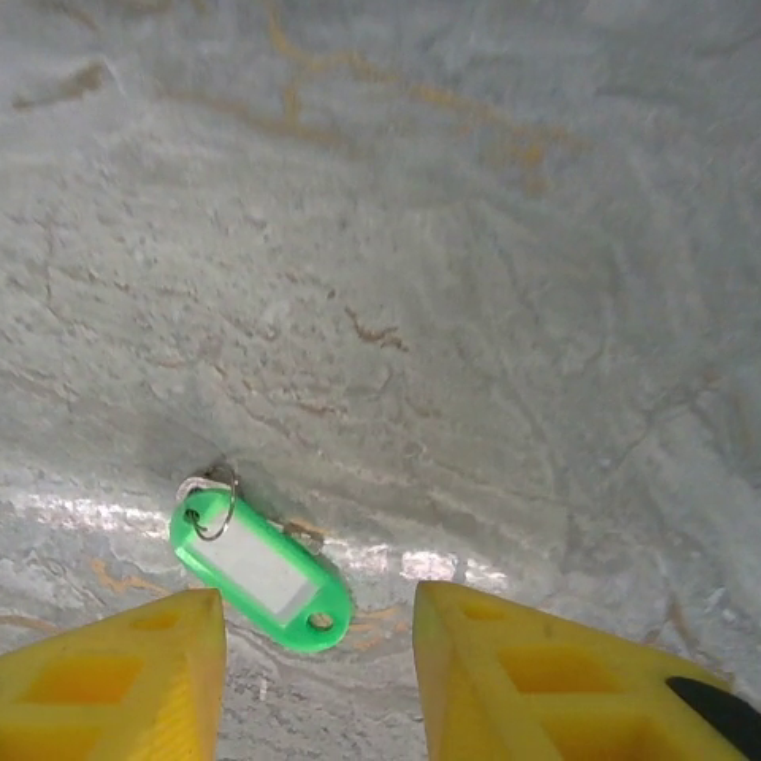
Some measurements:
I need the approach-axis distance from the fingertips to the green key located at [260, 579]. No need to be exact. 0.04 meters
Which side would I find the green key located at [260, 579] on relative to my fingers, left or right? Left
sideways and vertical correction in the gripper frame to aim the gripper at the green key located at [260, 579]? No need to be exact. Left: 0.01 meters; down: 0.03 meters
